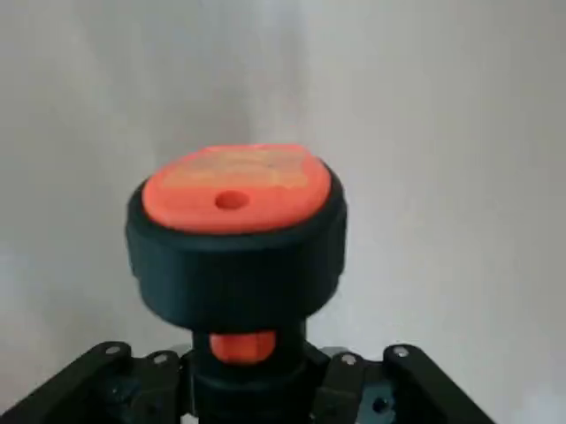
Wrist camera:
Input: Quick check: how far is the scanner located at column 238, row 238 from the surface at column 437, row 108? I need it in cm. A rough figure will do. Leave out the unit.
Output: 23
Input: what is distance of the scanner located at column 238, row 238 to the camera
I need it in cm. A rough figure will do. Leave out the unit.
Output: 7
Input: The surface at column 316, row 26 is how far from the camera? I need it in cm. A rough figure will do. Leave out the unit.
Output: 22
